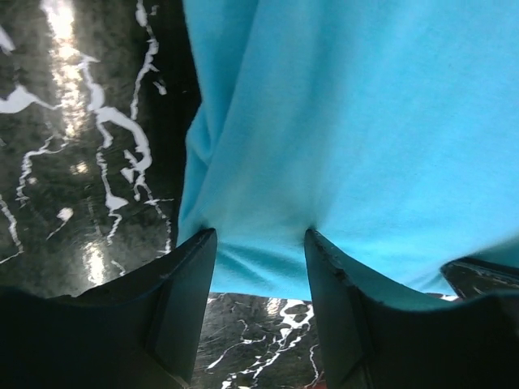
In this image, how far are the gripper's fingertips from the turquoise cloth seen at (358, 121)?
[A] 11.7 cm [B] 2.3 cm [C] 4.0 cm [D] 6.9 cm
[D]
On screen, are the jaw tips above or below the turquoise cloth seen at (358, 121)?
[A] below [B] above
[A]
